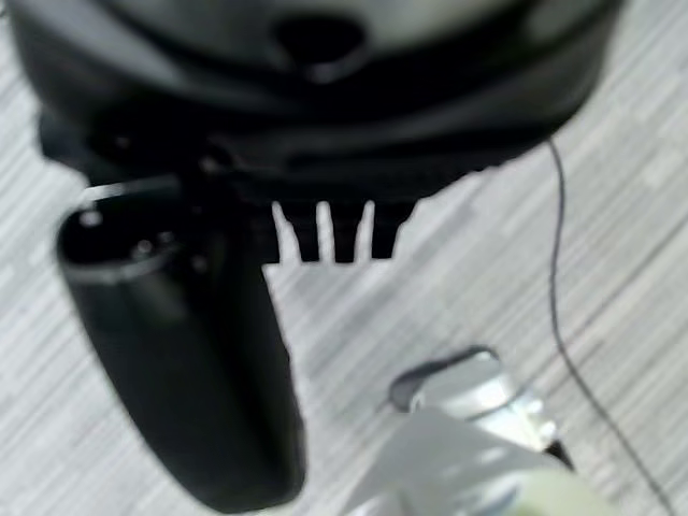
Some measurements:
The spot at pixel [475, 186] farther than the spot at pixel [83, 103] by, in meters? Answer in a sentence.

It's 0.522 m deeper.

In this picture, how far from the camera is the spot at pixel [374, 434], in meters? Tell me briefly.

0.560 m or so.

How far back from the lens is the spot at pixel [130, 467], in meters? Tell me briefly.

Looks like 0.599 m.

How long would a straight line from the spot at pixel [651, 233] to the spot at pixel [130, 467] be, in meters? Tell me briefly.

Just about 1.002 m.

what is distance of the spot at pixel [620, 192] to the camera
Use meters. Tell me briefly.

Roughly 0.557 m.

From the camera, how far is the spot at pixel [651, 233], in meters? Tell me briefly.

Close to 0.537 m.

